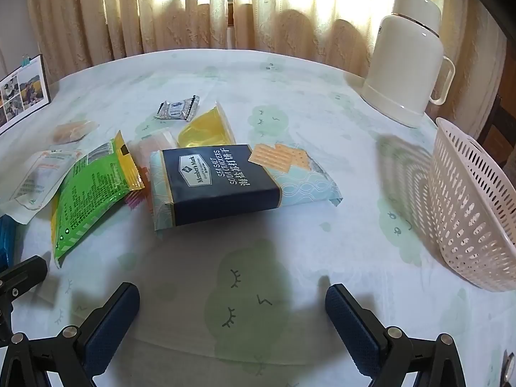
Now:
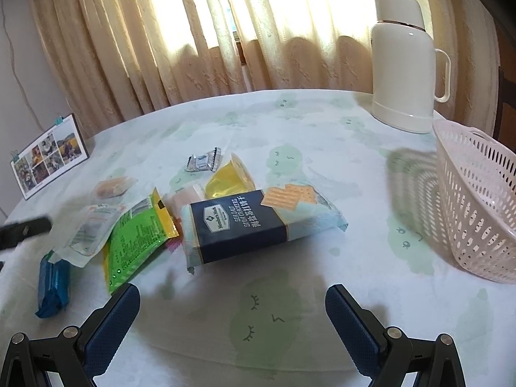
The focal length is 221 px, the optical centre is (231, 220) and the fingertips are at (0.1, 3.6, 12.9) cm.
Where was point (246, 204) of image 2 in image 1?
[230, 158]
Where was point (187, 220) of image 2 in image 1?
[157, 168]
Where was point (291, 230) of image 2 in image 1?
[284, 196]
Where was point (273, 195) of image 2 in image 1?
[262, 153]
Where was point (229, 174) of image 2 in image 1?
[210, 123]
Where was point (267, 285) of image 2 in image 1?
[250, 258]
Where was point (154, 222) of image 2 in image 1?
[115, 170]
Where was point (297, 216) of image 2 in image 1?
[291, 180]
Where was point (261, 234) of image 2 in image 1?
[250, 195]
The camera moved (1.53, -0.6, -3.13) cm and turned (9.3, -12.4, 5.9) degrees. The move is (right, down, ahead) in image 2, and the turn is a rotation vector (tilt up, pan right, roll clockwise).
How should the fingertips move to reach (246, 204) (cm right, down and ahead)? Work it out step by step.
In image 1: (230, 158)
Lens distortion: small
Without the rotation = (230, 158) rotated by (-9.3, 12.4, -5.9) degrees = (273, 193)
Parallax in x = 273 - 246 = 27 px
Pixels from centre = 273 - 231 = 42 px
Depth = (focal length · move right - pixels from centre · move ahead) / parallax = (221 · 1.53 - 42 · (-3.13)) / 27 = (338.13 - (-131.46)) / 27 = 469.59 / 27 = 17.4 cm
Right of the camera = (x - centre x) · depth / focal length = (246 - 231) · 17.4 / 221 = 1.2 cm
Down from the camera = (y - centre y) · depth / focal length = (204 - 220) · 17.4 / 221 = -1.3 cm
From the fingertips = (right, down, depth) - fingertips = (1.2, -1.3, 17.4) - (0.1, 3.6, 12.9) = (1.1, -4.9, 4.5) cm
Between the fingers? no
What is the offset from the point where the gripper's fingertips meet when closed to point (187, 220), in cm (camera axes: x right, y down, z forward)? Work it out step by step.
In image 1: (157, 168)
Lens distortion: too large to triangulate
Depth by eye ≈ 16.1 cm
Right of the camera = (x - centre x) · depth / focal length = (187 - 231) · 16.1 / 221 = -3.2 cm
Down from the camera = (y - centre y) · depth / focal length = (220 - 220) · 16.1 / 221 = 0.0 cm
From the fingertips = (right, down, depth) - fingertips = (-3.2, 0.0, 16.1) - (0.1, 3.6, 12.9) = (-3.3, -3.6, 3.2) cm
Between the fingers? no
